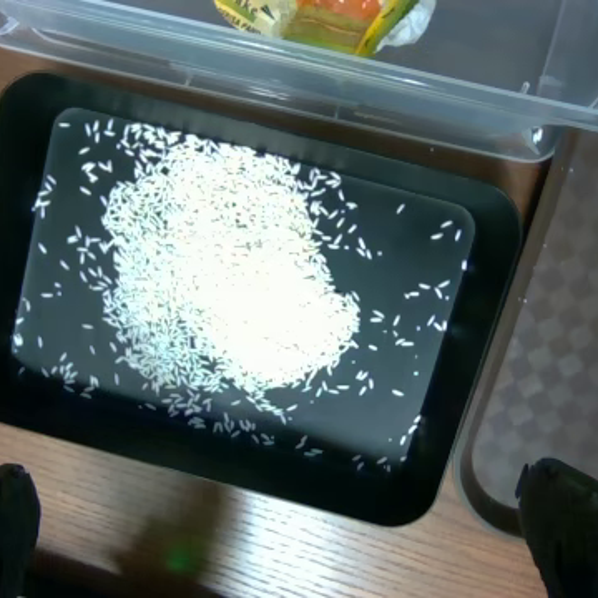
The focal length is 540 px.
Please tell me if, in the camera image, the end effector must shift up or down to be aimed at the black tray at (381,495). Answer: down
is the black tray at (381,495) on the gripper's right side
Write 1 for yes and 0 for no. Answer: 1
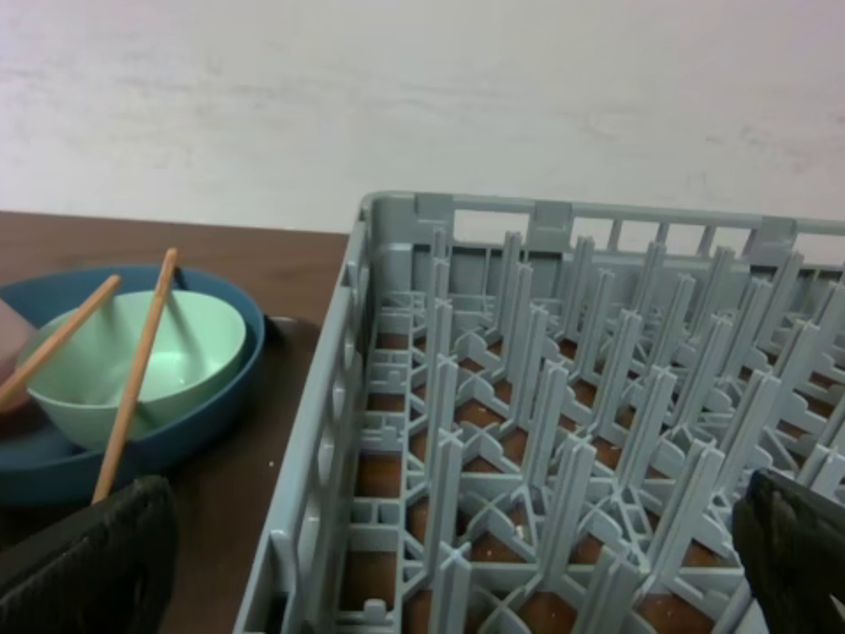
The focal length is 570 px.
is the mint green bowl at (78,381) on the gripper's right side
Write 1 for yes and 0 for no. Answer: 0
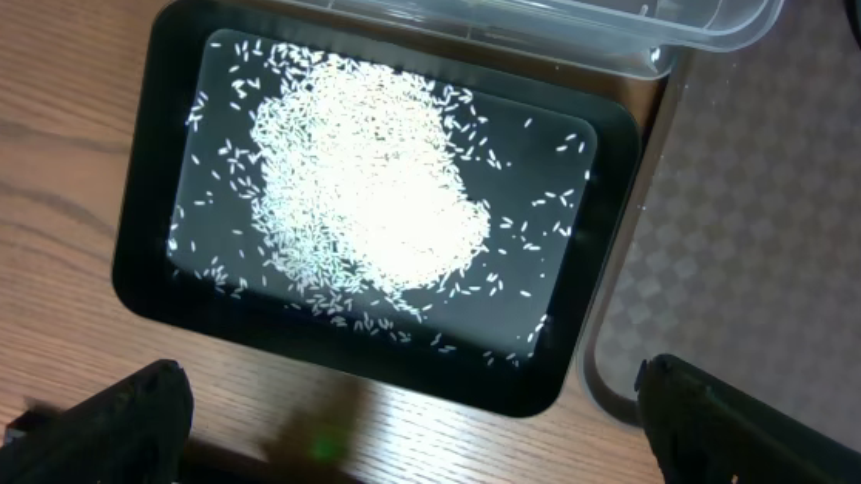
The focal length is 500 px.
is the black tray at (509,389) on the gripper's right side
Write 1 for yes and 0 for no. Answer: 1
